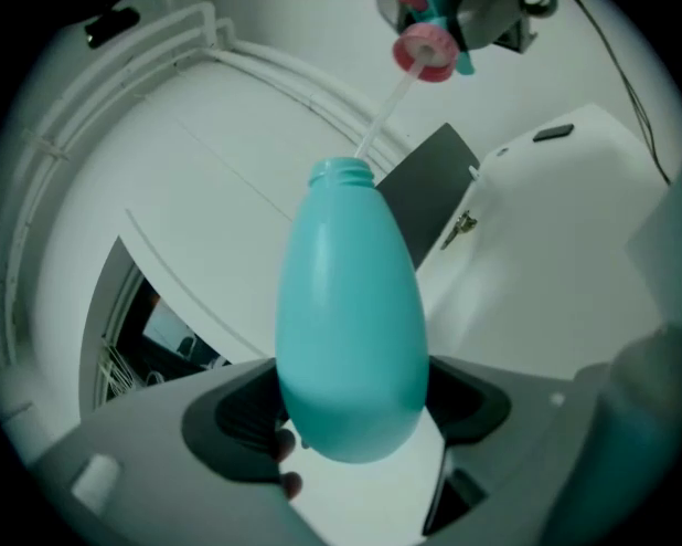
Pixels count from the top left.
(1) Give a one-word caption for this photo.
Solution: Bottle
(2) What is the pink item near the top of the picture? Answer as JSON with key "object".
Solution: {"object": "screw cap with a tube"}
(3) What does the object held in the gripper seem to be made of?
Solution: It seems to be made of plastic.
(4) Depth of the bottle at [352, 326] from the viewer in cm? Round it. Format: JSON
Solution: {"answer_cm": 7}
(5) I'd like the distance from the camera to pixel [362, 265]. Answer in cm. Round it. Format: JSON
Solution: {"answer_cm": 7}
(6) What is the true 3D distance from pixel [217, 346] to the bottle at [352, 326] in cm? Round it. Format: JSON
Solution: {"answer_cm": 66}
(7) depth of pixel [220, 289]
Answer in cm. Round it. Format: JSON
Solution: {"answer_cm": 52}
